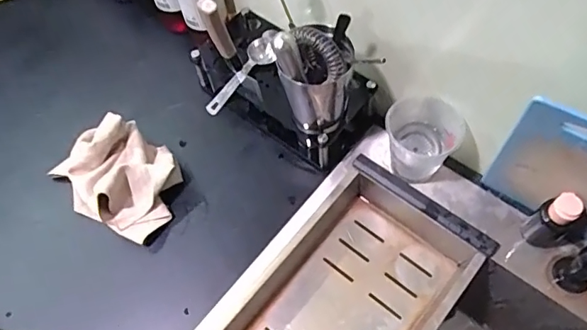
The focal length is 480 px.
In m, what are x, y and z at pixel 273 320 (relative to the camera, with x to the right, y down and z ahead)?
(-0.025, 0.196, 0.607)

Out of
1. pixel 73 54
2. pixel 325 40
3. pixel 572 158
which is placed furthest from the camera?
pixel 73 54

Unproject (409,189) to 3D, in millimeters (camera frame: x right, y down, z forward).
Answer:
(151, 32, 626)

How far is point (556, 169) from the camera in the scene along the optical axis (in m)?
0.501

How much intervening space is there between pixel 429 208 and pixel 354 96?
0.174 meters

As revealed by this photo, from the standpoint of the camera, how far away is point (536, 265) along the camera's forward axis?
578 mm

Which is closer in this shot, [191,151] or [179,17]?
[191,151]

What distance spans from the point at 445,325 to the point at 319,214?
0.316 m

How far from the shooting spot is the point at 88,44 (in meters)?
0.861

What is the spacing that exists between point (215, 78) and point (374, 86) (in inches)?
9.25

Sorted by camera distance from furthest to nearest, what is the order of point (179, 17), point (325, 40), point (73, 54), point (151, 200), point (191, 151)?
point (73, 54)
point (179, 17)
point (191, 151)
point (151, 200)
point (325, 40)

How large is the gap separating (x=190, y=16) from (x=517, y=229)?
538 mm

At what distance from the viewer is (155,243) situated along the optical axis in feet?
2.026

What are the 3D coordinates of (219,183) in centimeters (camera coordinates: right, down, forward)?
(-10.3, 2.5, 66.8)

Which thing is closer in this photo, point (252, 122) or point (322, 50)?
point (322, 50)

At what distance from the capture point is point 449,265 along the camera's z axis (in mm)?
635

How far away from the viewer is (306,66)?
573 millimetres

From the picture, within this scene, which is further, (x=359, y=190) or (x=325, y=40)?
(x=359, y=190)

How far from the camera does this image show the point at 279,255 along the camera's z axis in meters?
0.591

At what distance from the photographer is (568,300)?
21.57 inches

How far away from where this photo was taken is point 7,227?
0.812 metres

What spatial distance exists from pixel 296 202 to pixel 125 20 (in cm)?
47.2

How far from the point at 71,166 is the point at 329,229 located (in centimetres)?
35.2
